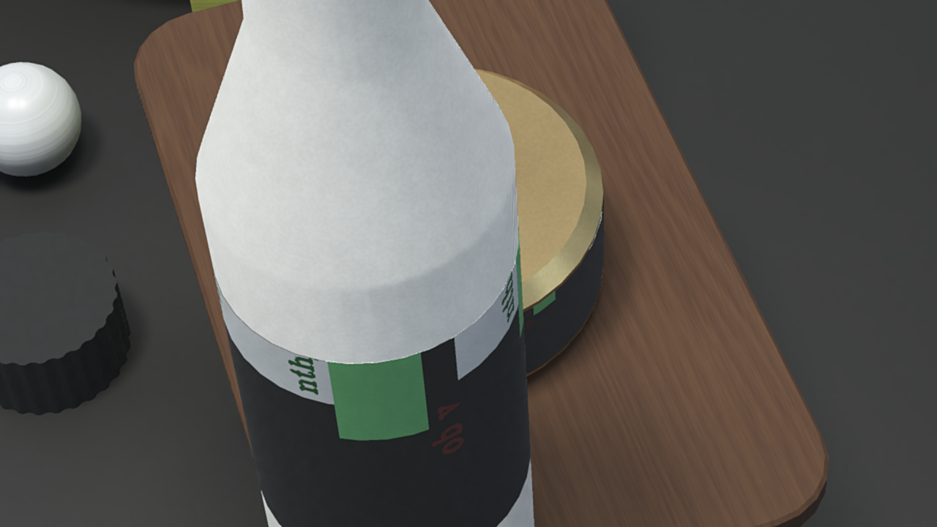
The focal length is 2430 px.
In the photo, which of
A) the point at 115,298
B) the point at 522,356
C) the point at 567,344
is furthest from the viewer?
the point at 115,298

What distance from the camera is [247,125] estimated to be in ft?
1.406

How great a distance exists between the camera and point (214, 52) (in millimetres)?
665

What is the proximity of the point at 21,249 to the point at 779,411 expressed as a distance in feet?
1.038

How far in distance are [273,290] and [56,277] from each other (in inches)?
14.39

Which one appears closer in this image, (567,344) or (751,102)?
(567,344)

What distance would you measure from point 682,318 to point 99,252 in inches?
10.49

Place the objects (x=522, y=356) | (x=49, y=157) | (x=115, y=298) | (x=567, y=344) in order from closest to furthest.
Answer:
(x=522, y=356) → (x=567, y=344) → (x=115, y=298) → (x=49, y=157)

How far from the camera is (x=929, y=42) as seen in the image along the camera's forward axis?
0.879 metres

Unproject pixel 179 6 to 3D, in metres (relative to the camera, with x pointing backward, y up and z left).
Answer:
(-0.909, 0.096, 0.108)

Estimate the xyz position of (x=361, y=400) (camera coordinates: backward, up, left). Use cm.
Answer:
(-46.5, -2.6, 2.1)

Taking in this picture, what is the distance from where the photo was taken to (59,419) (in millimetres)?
796

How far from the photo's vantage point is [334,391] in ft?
1.522

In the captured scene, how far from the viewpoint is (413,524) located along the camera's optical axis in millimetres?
501

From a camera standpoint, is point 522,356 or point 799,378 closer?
point 522,356

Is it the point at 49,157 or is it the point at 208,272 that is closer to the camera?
the point at 208,272

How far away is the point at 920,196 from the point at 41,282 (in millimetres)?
299

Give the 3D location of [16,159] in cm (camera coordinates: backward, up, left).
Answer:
(-83.7, 3.6, 15.6)

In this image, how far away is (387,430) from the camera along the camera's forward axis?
47.3 centimetres

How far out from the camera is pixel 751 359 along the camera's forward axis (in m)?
0.593

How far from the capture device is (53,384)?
78.5cm

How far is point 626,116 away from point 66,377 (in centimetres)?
23.5

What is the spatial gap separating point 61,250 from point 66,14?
0.459ft
